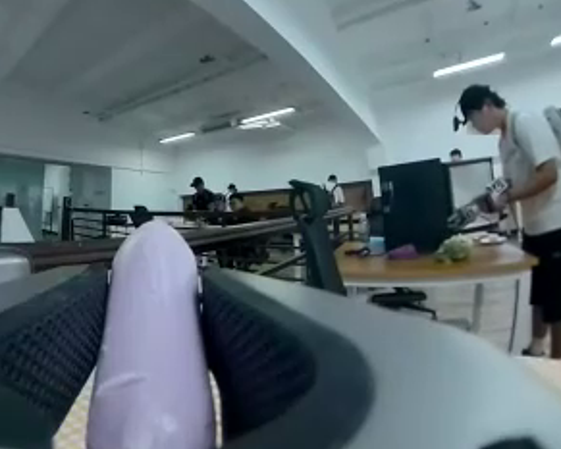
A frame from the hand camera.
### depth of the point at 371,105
5.21 m

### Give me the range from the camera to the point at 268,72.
4.67 m

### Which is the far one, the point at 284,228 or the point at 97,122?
The point at 97,122

